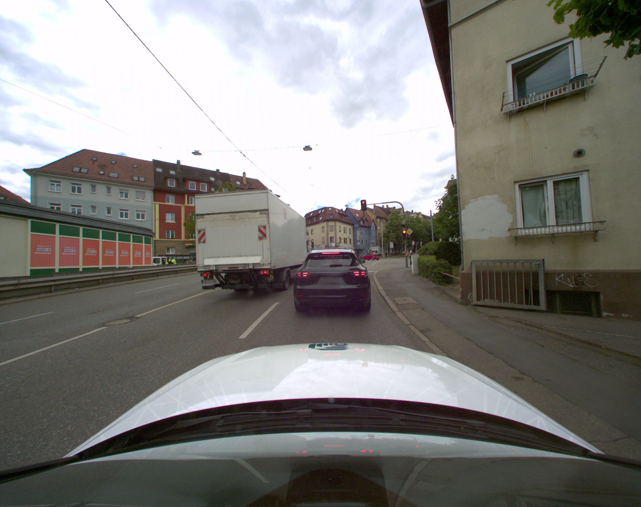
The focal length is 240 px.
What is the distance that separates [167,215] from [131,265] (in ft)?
108

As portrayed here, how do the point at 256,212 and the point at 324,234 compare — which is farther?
the point at 324,234

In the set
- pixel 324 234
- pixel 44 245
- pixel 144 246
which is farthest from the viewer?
pixel 324 234

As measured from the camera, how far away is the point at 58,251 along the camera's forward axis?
39.6 ft

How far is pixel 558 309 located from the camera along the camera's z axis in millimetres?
5364

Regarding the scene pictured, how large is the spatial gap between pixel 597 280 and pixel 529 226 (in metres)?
1.57

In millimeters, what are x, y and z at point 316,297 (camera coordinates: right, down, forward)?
(-198, 1050, 5626)

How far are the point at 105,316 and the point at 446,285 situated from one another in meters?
10.0

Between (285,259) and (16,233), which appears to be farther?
(16,233)

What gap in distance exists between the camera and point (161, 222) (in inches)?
1713

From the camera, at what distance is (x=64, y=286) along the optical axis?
10.6 meters

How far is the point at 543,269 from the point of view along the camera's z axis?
543 centimetres

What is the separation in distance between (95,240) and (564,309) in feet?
68.3

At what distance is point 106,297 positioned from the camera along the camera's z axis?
30.7 feet

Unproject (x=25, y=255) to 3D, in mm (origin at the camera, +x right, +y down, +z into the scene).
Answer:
(-13453, 167, 10761)

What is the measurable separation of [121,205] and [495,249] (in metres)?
51.9

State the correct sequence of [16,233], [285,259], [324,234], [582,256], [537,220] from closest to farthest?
[582,256]
[537,220]
[285,259]
[16,233]
[324,234]

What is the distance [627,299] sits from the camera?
4.68 metres

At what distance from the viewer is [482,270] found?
19.8 feet

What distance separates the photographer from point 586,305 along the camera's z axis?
5.11 m

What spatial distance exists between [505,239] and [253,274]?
7272 millimetres

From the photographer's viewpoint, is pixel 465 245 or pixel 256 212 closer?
pixel 465 245

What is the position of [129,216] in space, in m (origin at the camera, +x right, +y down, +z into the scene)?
(-33.24, -5.92, 40.70)
